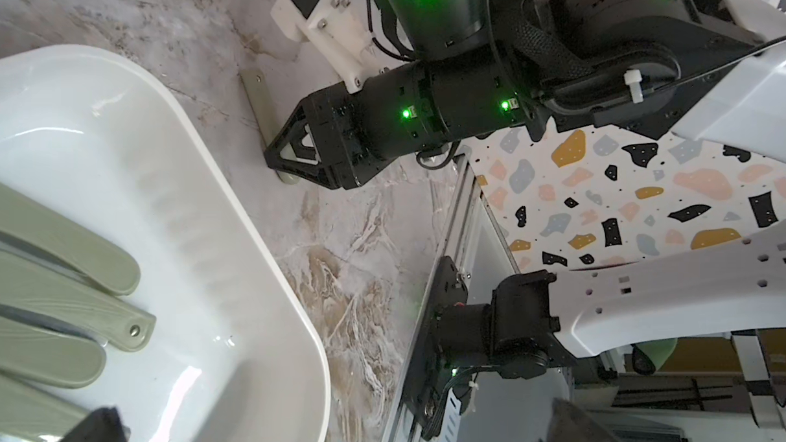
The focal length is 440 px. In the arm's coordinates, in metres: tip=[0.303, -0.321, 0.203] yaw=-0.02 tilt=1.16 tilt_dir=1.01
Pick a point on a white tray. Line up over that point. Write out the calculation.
White tray: at (63, 121)
Going straight down, the gripper lands at: (39, 412)
Offset right in the image ≈ -0.023 m, after correcting for the viewing angle (in raw pixels, the point is right of the landing spot)
Offset up in the image ≈ 0.134 m
Image right, in the arm's axes = (cos(yaw), sin(yaw)) = (cos(-0.02), sin(-0.02)) = (1.000, -0.020)
Image up, in the arm's axes = (-sin(yaw), cos(yaw)) = (0.020, 1.000)
Move = offset right × image right + offset up × image up = -0.023 × (1.000, -0.020) + 0.134 × (0.020, 1.000) = (-0.020, 0.134) m
Target = tip + move = (0.303, -0.321) + (-0.020, 0.134) = (0.283, -0.187) m
Distance to move = √((-0.020)² + 0.134²) = 0.135 m
Already lined up (within 0.02 m)? 0.135 ≥ 0.02, so no
